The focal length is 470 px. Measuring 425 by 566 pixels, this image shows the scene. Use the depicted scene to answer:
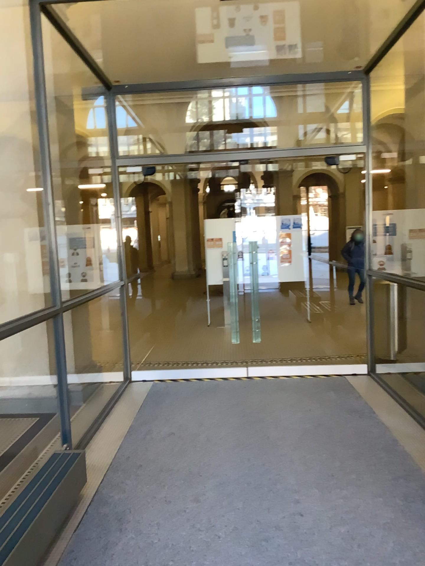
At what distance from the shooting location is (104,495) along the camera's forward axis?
2.91 m

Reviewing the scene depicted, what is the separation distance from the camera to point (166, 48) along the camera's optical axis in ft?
13.2

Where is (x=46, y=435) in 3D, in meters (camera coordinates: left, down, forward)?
(1.32, 1.27, 3.75)

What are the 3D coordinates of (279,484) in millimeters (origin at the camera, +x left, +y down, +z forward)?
(-424, 1308, 2963)

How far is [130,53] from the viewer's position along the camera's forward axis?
13.2 ft

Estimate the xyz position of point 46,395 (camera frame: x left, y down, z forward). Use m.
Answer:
(1.63, 1.17, 4.64)

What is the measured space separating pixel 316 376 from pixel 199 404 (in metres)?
1.31

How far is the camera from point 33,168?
443 centimetres

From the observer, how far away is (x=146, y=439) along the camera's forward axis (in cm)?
371

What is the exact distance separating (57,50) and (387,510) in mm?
4555

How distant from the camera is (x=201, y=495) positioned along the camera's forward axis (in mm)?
2883

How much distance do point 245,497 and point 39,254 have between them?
2.99m

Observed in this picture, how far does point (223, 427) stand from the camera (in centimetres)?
390

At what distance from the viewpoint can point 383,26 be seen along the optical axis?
12.5 feet

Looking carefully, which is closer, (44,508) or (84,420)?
(44,508)

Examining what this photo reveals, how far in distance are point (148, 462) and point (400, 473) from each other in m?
1.69

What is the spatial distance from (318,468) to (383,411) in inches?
45.8

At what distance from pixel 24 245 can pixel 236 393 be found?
8.28ft

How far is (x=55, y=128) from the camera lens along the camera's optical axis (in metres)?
4.45
